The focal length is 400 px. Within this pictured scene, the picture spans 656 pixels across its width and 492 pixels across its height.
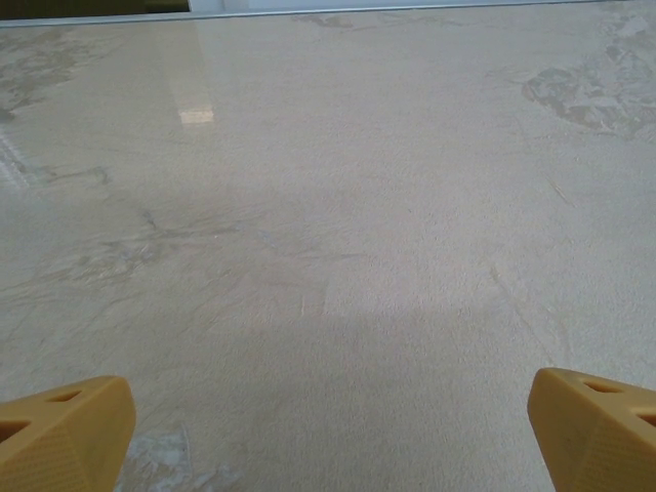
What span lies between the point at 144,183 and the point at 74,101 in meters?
0.108

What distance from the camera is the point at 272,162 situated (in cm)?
23.6

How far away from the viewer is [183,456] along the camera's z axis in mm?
140

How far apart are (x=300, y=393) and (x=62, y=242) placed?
142 millimetres

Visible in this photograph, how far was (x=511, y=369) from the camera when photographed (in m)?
0.161

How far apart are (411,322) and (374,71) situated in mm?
208

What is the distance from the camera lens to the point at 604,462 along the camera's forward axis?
7.0cm

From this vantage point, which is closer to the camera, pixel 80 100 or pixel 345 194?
pixel 345 194

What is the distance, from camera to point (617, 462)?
0.220 ft

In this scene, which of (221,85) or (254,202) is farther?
(221,85)

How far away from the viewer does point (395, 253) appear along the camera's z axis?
196mm

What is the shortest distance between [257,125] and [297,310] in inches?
5.39

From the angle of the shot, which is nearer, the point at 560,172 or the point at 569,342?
the point at 569,342

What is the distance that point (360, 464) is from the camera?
13.9cm

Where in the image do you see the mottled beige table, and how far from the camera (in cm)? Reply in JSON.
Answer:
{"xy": [338, 205], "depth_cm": 21.5}

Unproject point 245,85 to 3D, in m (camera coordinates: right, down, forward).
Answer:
(-0.057, -0.114, 0.287)

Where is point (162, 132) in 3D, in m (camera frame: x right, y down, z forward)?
(-0.102, -0.070, 0.252)

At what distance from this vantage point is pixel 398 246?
199mm
